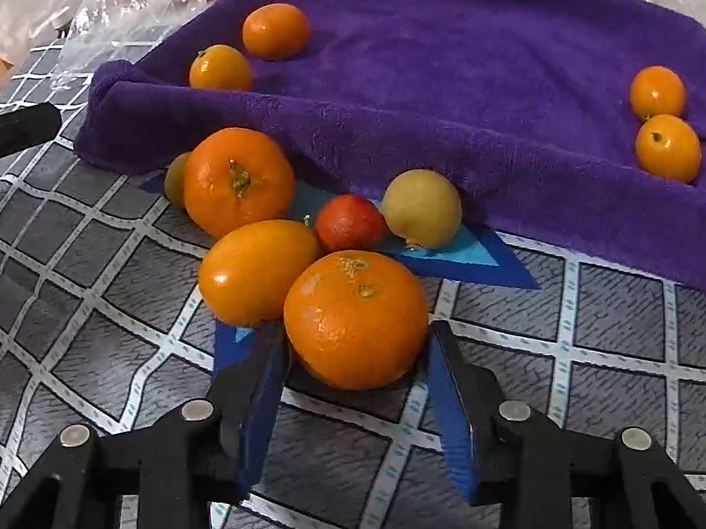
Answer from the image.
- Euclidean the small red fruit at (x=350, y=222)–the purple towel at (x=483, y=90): 11 centimetres
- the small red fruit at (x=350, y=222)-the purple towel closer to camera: the small red fruit
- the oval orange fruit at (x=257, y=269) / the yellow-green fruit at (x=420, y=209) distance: 6 centimetres
